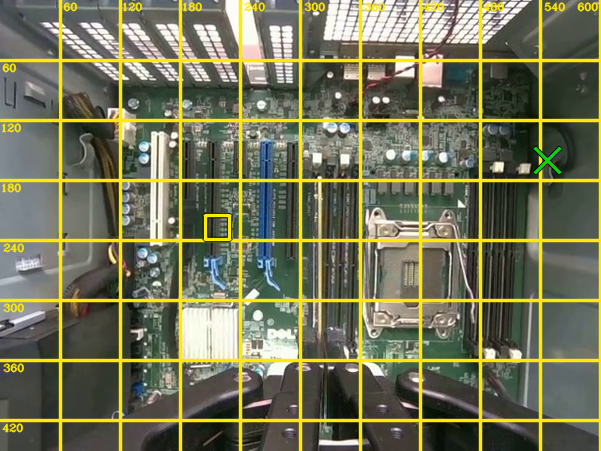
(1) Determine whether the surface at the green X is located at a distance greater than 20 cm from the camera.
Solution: yes
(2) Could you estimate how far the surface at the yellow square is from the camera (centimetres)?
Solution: 29.0 cm
